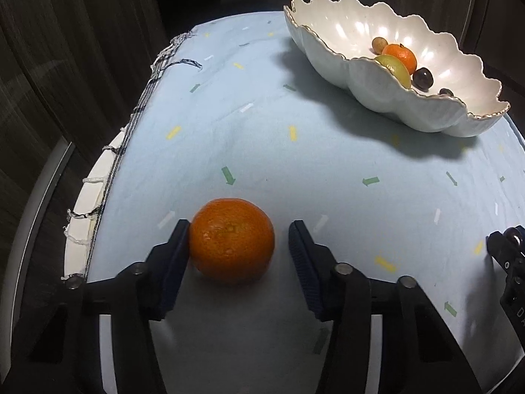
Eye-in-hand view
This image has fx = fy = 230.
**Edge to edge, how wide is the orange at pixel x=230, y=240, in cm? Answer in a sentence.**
The estimated width of the orange at pixel x=230, y=240 is 4.1cm.

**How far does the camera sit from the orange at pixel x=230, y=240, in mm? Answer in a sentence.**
The distance between the lens and the orange at pixel x=230, y=240 is 96mm.

